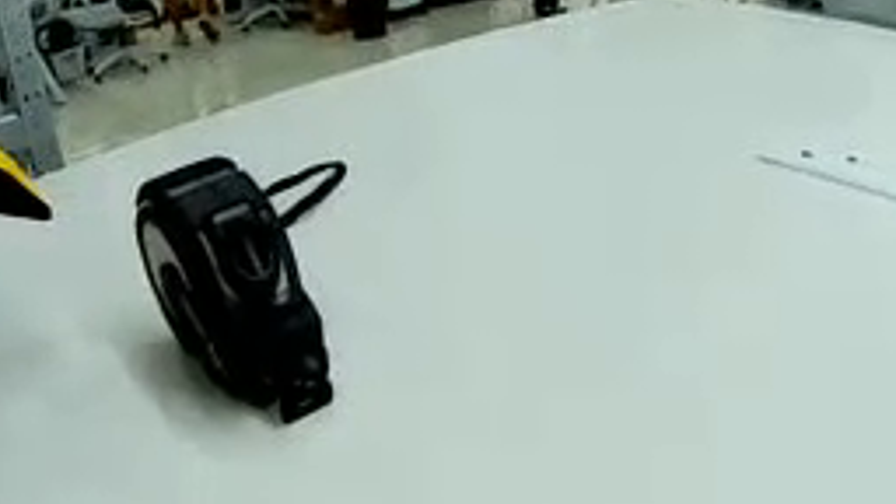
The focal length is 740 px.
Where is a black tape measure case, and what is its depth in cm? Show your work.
Location: (215, 232)
Edge pixels: (235, 395), (241, 171)
Span in pixels = sqrt((241 - 235)^2 + (395 - 171)^2) = 224 px
Physical span: about 8.7 cm
Distance from the camera = focal length * physical span / span in pixels = 740 * 8.7 / 224 = 28.7 cm
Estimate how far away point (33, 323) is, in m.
0.361
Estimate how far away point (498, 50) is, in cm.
78.0
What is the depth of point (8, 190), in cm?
32.8
